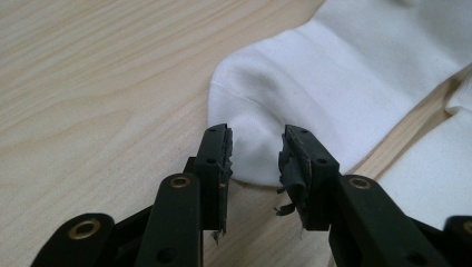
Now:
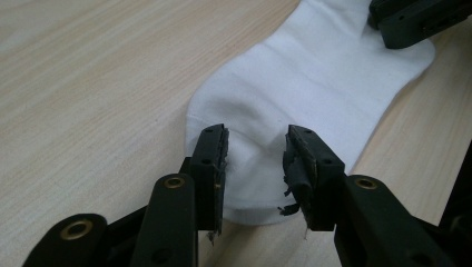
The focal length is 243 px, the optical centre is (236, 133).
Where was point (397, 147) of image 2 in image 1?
out of view
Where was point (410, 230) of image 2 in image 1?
on the gripper
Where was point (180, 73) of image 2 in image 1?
hidden
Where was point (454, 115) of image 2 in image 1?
out of view
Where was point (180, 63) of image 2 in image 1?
hidden
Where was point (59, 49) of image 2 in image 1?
[174, 140]
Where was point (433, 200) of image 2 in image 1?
out of view
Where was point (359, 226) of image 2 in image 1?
on the gripper
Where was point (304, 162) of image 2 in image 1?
on the gripper
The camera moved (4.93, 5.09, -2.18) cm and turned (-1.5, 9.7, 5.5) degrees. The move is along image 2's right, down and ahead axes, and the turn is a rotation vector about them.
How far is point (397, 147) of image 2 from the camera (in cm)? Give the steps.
Match in image 1: out of view, so can't triangulate
Depth by eye ≈ 13.8 cm
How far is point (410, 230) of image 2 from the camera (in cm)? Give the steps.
Match in image 1: it moves with the camera, so can't triangulate
Depth by eye ≈ 5.2 cm
